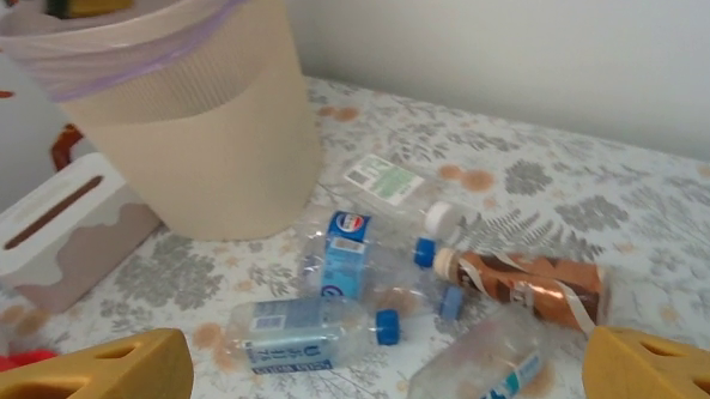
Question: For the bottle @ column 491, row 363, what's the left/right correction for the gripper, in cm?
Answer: Roughly 8.5 cm right.

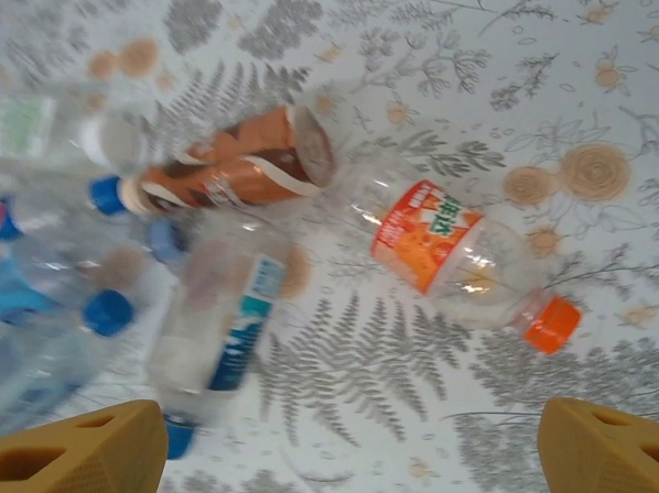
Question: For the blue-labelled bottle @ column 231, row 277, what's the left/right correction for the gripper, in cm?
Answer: Roughly 7.5 cm left.

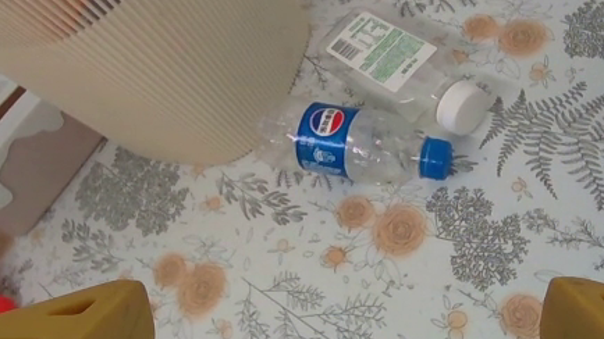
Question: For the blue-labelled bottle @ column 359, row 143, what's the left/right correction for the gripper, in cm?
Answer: Roughly 1.1 cm right.

